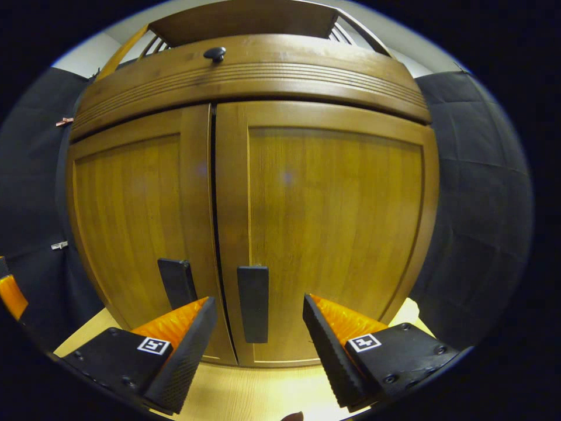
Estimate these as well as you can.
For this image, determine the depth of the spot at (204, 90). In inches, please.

6.0

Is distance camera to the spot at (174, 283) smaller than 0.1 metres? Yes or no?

No

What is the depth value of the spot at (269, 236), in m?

0.188

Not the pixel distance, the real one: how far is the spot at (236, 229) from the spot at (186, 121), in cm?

13.9

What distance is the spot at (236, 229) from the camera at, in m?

0.182

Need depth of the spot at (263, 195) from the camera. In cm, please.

17.9

